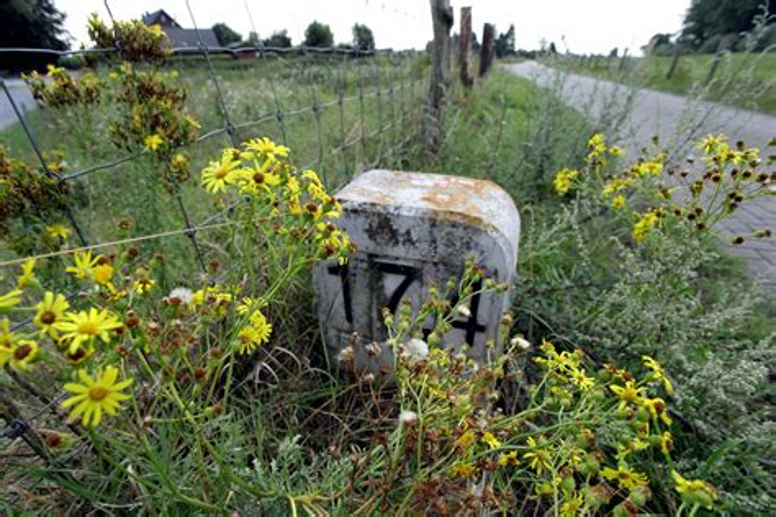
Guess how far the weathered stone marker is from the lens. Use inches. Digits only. 31.8
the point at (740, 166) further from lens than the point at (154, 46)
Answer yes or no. Yes.
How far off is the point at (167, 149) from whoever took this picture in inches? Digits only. 27.8
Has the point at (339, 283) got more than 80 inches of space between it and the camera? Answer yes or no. No.
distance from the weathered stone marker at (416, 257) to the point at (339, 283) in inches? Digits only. 5.5
